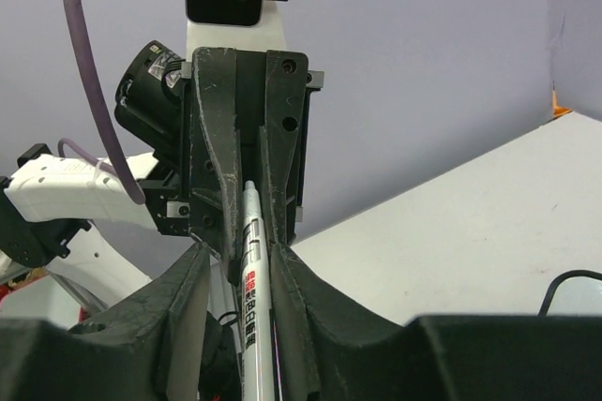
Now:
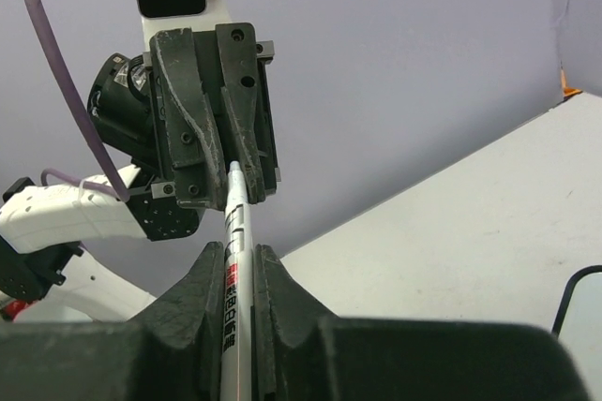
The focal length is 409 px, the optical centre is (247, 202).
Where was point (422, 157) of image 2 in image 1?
[415, 165]
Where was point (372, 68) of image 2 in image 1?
[373, 74]
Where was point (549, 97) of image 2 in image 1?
[540, 114]
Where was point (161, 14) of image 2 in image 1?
moved
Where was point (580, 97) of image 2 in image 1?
[570, 116]
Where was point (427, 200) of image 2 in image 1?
[418, 206]
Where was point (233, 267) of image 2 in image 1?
moved
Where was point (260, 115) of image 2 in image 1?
moved
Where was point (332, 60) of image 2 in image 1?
[335, 63]
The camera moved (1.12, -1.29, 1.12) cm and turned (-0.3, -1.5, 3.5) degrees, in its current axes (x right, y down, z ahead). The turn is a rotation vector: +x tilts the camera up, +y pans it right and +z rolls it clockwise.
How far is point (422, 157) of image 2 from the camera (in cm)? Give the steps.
Match in image 1: (415, 165)
Lens distortion: small
Corrected for the turn = (415, 165) rotated by (0.3, 1.5, -3.5) degrees = (425, 152)
Disparity in y = 152 − 157 = -5 px, too small to triangulate
Depth by eye ≈ 82.2 cm
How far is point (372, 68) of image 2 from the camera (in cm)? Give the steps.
Match in image 1: (373, 74)
Lens distortion: small
Corrected for the turn = (373, 74) rotated by (0.3, 1.5, -3.5) degrees = (377, 63)
Disparity in x = 377 − 372 = 5 px, too small to triangulate
Depth by eye ≈ 71.8 cm
